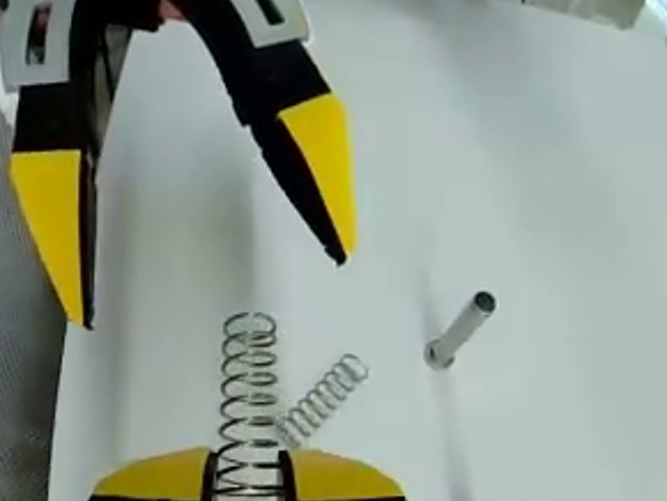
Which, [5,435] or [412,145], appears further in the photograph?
[412,145]

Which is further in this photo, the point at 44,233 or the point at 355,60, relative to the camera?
the point at 355,60

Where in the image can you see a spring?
(254, 375)

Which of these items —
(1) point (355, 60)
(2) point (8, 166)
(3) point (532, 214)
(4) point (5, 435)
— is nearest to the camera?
(4) point (5, 435)

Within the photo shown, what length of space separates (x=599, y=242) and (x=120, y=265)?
0.331 m

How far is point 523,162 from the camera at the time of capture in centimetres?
36.7

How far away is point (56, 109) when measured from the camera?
0.113 meters

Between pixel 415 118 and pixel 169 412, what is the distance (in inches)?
11.04

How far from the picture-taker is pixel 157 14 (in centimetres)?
17.4

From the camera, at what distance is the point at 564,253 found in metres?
0.317

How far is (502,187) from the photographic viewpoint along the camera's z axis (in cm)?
34.4

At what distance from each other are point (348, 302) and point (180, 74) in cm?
23.7

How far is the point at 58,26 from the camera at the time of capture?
116 millimetres

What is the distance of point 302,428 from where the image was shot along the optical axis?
0.219 meters

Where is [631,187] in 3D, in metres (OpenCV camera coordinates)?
(0.276, -0.053, 0.382)

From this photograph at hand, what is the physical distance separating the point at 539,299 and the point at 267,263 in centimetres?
17.1

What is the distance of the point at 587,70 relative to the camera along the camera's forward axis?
503 mm

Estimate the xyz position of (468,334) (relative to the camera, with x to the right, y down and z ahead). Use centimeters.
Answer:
(6.4, 3.9, 21.9)
